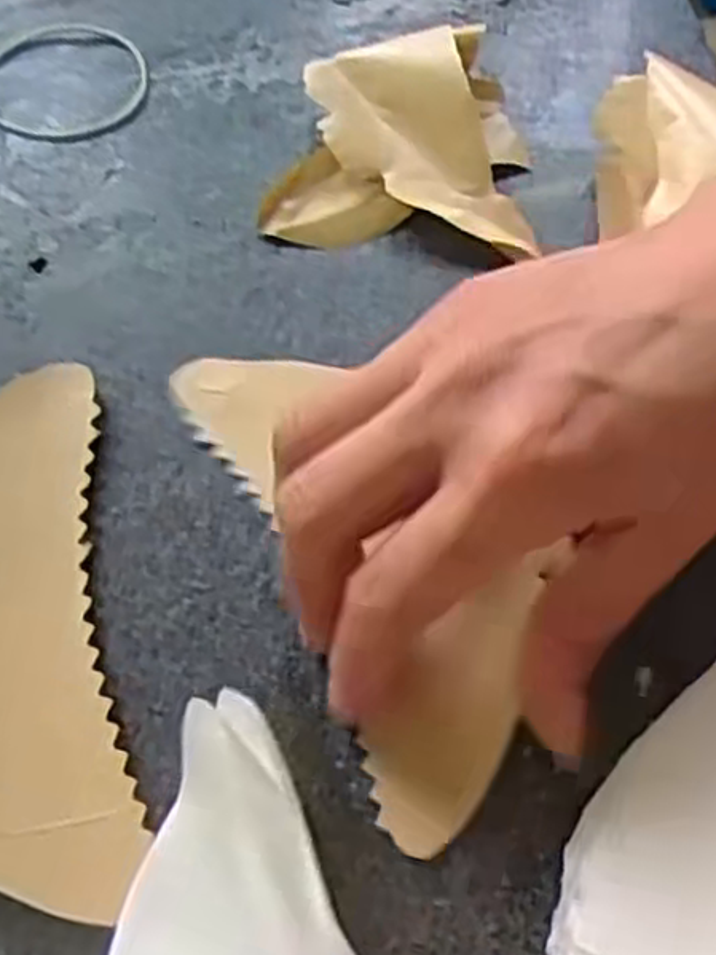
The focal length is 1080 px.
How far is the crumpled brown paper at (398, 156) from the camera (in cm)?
34.5
